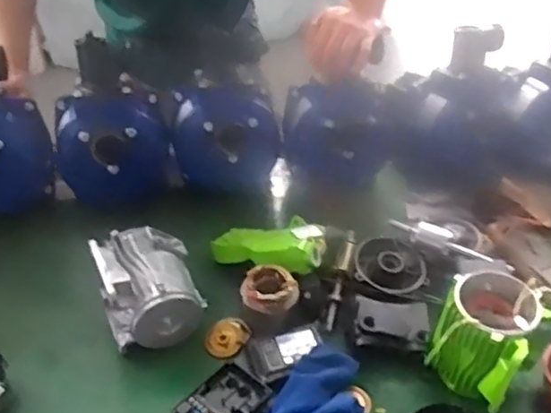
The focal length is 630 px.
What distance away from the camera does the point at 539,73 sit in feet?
4.09

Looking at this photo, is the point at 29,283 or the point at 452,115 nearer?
the point at 29,283

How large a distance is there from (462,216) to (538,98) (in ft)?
0.96

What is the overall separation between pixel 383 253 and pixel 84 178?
1.903 ft

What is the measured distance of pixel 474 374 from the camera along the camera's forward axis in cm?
87.3

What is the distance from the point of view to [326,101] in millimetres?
1146

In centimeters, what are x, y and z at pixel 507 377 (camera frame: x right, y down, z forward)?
(31.7, 23.4, 83.4)

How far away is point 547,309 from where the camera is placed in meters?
0.86

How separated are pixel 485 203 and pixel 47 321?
0.84 m

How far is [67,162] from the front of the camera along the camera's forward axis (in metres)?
1.17

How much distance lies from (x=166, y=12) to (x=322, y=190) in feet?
1.59

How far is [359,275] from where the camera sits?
1.02 meters

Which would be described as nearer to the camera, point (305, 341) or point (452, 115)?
point (305, 341)

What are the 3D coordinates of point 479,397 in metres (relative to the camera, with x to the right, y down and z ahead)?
(0.298, 0.278, 0.890)

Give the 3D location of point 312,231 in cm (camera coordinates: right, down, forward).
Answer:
(6.3, 4.3, 106.2)

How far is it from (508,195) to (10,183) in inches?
36.58

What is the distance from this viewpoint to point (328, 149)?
116.4 cm

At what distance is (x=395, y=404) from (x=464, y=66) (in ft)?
2.06

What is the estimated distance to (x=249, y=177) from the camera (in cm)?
121.8

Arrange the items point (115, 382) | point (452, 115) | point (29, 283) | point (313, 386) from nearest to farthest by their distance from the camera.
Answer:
point (313, 386)
point (115, 382)
point (29, 283)
point (452, 115)

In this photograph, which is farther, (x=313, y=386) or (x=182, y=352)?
(x=182, y=352)

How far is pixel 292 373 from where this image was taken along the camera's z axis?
35.82 inches

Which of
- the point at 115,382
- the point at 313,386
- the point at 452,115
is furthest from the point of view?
the point at 452,115
